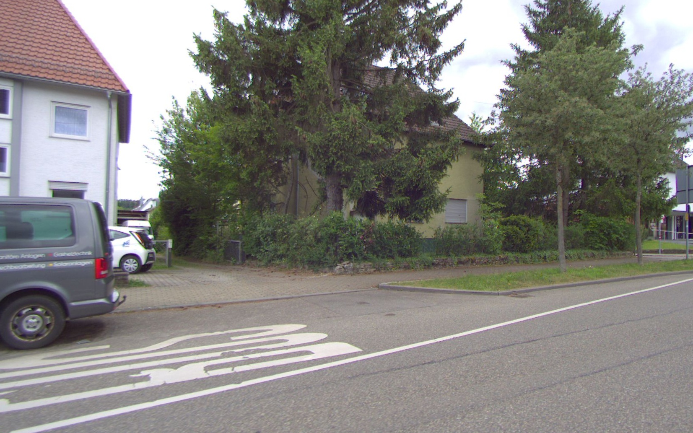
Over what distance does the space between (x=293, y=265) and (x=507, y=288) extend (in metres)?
7.08

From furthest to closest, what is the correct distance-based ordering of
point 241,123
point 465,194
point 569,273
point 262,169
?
point 465,194 → point 262,169 → point 241,123 → point 569,273

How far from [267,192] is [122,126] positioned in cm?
982

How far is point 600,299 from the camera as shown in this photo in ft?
26.4

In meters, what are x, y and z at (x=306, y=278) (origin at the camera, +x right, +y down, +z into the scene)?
(-1.08, 1.62, 11.39)

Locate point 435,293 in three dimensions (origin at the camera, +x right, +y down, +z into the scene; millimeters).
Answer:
(2073, 1717, 9460)

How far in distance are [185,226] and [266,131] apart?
14.6 meters

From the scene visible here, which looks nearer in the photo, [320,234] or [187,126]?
[320,234]

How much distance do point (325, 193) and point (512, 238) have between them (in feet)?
24.7

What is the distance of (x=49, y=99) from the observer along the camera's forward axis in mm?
15375

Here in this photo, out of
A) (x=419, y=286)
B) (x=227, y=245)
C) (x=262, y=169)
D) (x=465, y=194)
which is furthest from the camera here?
(x=465, y=194)

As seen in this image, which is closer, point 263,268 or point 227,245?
point 263,268

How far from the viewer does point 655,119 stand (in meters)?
14.0

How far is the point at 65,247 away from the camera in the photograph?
5800 millimetres

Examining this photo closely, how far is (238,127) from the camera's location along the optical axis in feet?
43.0

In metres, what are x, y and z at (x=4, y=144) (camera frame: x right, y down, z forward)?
(-11.65, -2.36, 14.56)

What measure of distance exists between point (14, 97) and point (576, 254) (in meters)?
22.5

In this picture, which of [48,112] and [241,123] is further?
[48,112]

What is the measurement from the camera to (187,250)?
84.0ft

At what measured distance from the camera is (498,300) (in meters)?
8.39

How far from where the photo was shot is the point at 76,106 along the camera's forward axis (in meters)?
15.8

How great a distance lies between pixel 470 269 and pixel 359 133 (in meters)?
5.09

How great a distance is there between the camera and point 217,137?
17.3 metres
